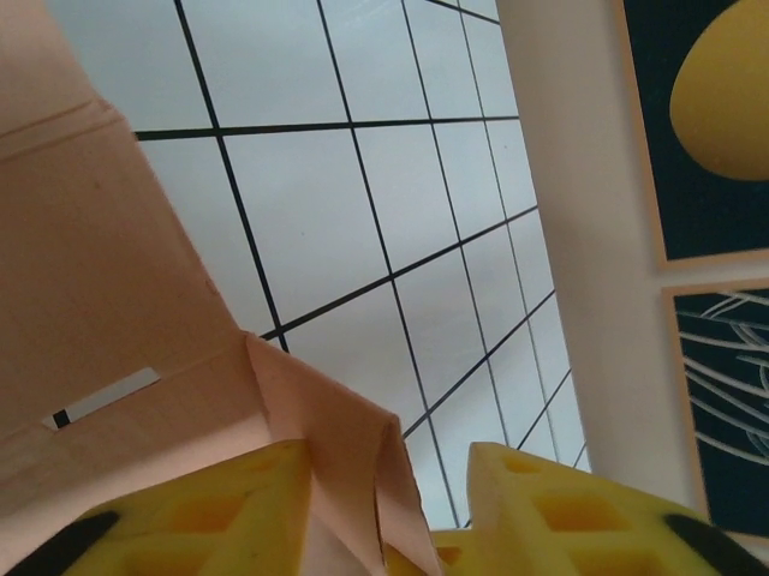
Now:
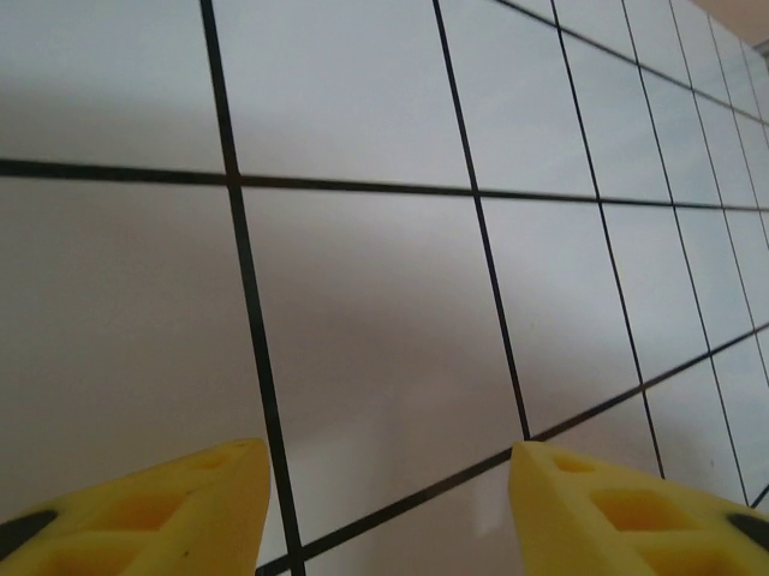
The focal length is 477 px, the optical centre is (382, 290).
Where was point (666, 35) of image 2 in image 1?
out of view
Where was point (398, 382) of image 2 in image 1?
out of view
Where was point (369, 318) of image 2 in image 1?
out of view
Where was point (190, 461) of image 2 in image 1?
on the gripper
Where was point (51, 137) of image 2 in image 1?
out of view
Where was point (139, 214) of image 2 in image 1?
out of view
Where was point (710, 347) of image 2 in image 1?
[284, 320]
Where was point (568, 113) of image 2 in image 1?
out of view
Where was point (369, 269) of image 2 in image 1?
out of view
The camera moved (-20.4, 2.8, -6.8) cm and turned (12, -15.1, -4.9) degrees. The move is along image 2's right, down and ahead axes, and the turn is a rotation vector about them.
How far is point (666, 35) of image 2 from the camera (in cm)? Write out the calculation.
In image 1: out of view, so can't triangulate
Depth ~ 36.9 cm
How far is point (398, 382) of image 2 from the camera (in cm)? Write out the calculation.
In image 1: out of view, so can't triangulate
Depth ~ 15.0 cm
